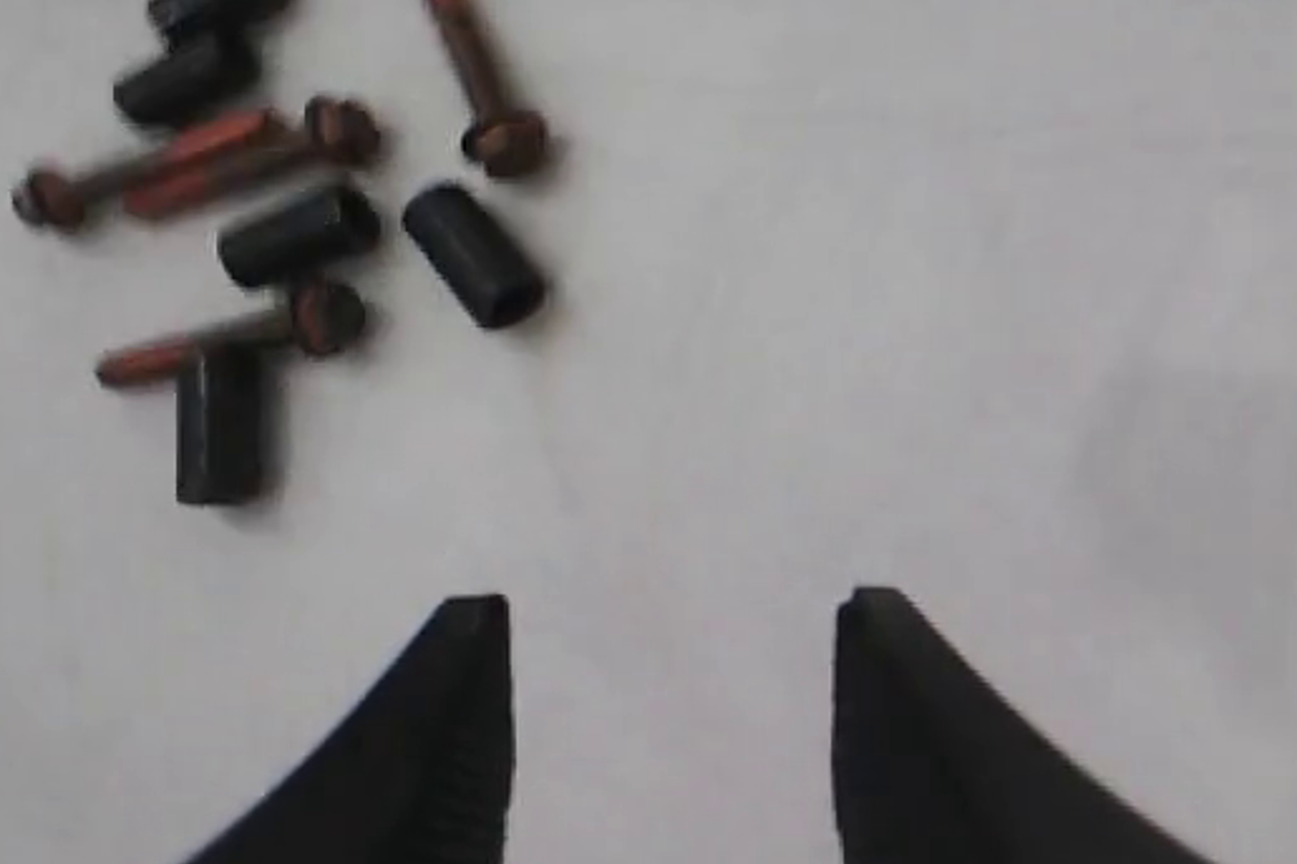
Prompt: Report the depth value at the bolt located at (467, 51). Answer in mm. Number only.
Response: 289

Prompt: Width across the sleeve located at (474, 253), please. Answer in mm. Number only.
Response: 18

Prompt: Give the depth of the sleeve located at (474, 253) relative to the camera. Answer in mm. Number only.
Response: 268

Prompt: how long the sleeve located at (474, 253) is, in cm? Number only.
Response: 3.7

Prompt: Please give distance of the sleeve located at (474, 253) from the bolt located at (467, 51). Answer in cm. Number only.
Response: 5.2

